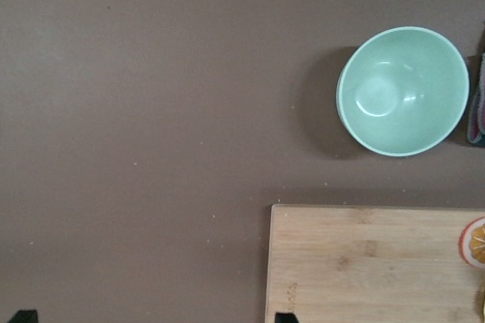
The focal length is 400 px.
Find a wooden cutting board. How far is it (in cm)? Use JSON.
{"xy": [381, 288], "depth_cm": 44.5}
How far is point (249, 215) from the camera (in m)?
0.455
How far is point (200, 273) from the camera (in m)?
0.468
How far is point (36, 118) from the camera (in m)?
0.451
